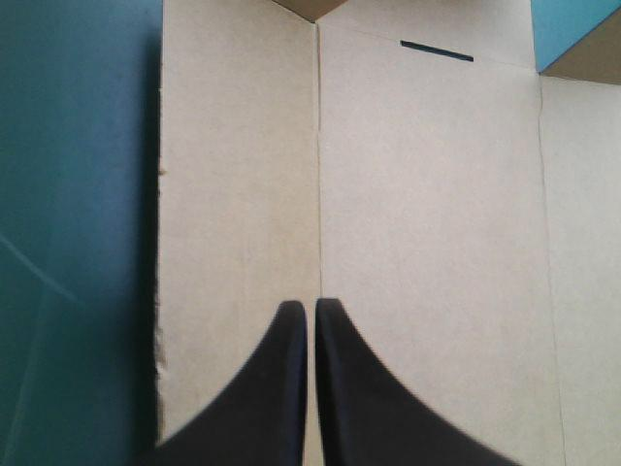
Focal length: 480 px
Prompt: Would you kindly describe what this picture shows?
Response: The picture shows creased, light brown cardboard on a dark blue-green surface, with two black gripper fingers reaching in from the bottom.

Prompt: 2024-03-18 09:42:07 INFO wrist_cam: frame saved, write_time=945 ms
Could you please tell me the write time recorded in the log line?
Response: The recorded write time is 945 ms.

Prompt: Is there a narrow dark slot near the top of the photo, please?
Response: Yes, there is.

Prompt: In terms of distance from the camera, by what margin does the spot at pixel (446, 77) exceed the spot at pixel (133, 379)?
Response: 10.2 cm

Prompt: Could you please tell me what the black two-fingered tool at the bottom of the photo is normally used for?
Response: Gripping and picking up objects

